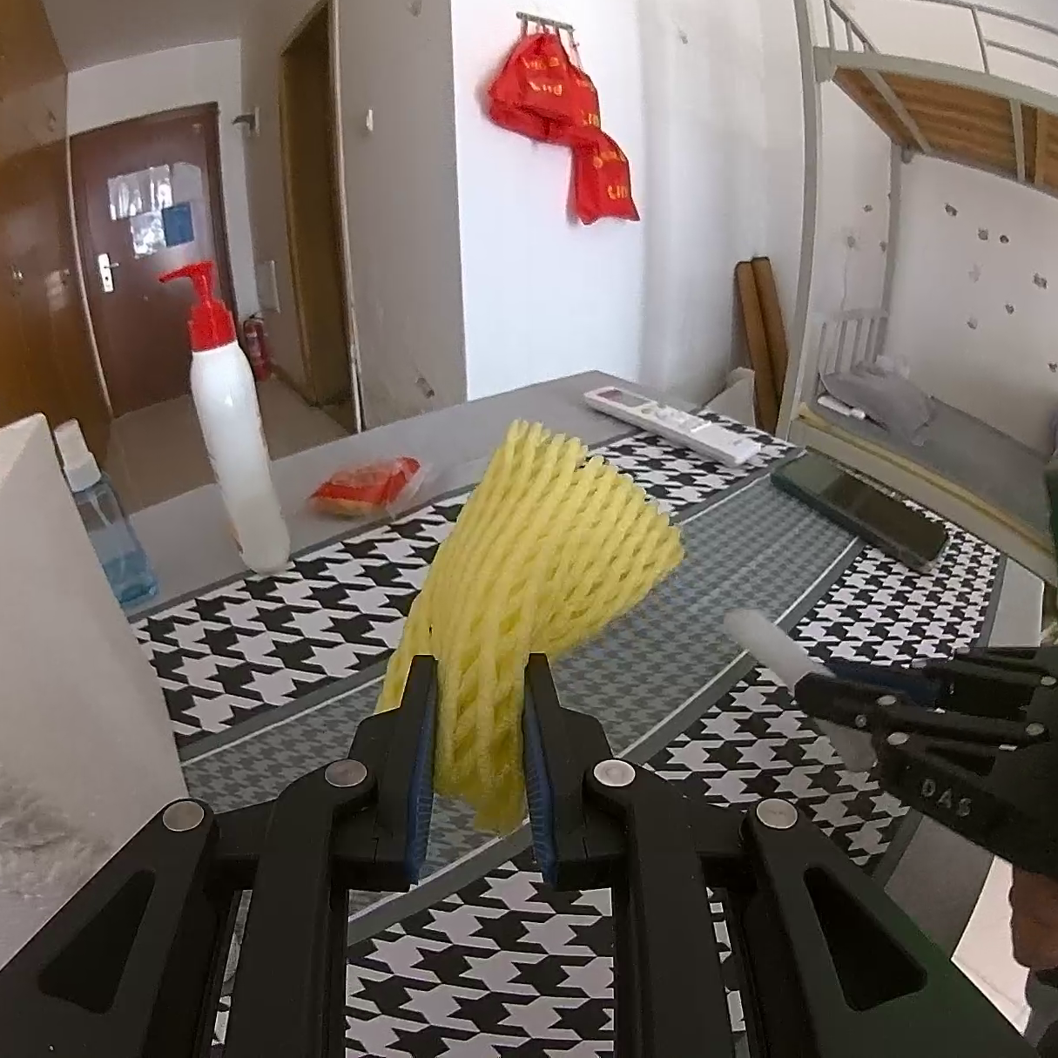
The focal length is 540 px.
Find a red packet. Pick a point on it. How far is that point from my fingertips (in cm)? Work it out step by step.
Where the fingertips would meet: pixel (475, 672), depth: about 13.1 cm
Red packet: pixel (368, 488), depth: about 37.9 cm
Ahead = object depth - fingertip depth = 37.9 - 13.1 = 24.8 cm
Right of the fingertips: about -7.7 cm
Down from the fingertips: about -6.6 cm
Distance = sqrt(ahead^2 + right^2 + down^2) = sqrt(24.8^2 + (-7.7)^2 + (-6.6)^2) = 26.8 cm
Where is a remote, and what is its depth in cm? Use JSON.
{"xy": [673, 422], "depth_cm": 47.2}
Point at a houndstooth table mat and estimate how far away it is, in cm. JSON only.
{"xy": [317, 623], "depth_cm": 29.4}
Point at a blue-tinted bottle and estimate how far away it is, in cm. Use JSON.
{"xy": [111, 526], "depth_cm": 28.6}
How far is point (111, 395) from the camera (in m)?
2.91
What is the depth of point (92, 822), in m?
0.09
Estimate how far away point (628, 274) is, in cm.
157.2
